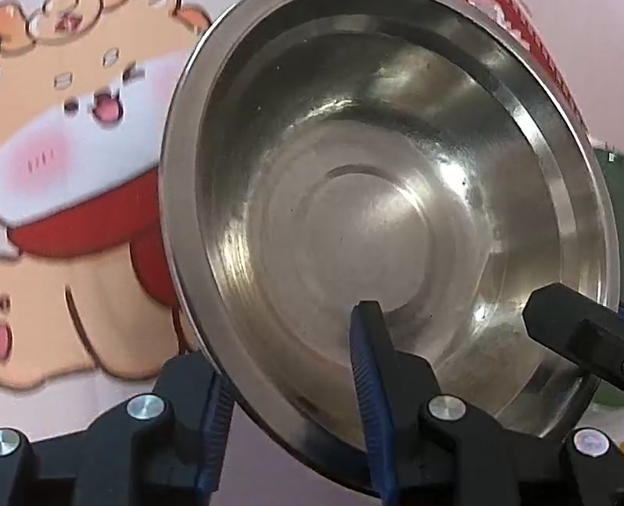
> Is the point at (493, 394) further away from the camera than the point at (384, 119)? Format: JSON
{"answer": false}
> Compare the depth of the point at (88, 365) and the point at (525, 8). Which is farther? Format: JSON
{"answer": "point at (525, 8)"}
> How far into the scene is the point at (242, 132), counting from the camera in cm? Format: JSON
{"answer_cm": 13.8}
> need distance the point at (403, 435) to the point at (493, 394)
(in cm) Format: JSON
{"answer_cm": 7.9}
